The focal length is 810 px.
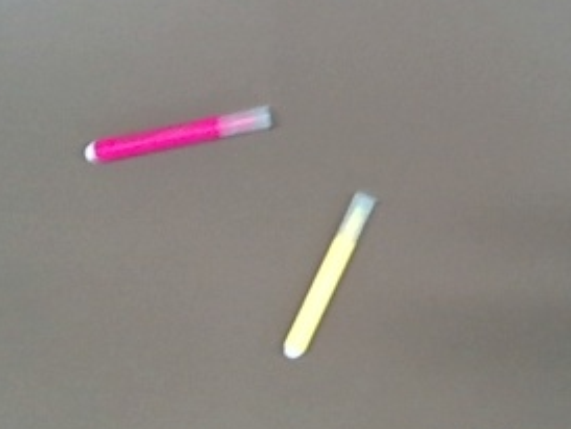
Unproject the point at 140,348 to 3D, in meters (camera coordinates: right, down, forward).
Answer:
(-0.109, 0.101, 0.618)

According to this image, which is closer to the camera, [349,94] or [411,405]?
[349,94]

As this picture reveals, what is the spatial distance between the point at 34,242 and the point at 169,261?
0.102 m

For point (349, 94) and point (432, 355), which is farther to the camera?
point (432, 355)

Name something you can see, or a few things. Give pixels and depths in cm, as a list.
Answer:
- yellow pen (328, 273): 59.3 cm
- magenta pen (176, 136): 57.4 cm

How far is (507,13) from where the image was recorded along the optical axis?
547 mm

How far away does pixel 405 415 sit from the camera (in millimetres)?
623

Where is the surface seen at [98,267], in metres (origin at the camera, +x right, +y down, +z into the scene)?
(-0.138, 0.039, 0.603)

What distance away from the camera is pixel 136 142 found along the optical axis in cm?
57.6

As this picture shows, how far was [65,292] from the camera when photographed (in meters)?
0.610

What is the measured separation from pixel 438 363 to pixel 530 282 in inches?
3.59

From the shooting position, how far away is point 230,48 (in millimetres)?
560

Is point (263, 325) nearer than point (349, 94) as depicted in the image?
No

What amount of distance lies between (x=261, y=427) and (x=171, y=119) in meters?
0.246

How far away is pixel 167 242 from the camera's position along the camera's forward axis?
59.7 cm

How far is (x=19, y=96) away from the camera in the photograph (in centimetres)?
57.4

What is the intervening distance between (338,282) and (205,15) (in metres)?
0.214

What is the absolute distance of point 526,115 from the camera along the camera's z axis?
0.563 meters
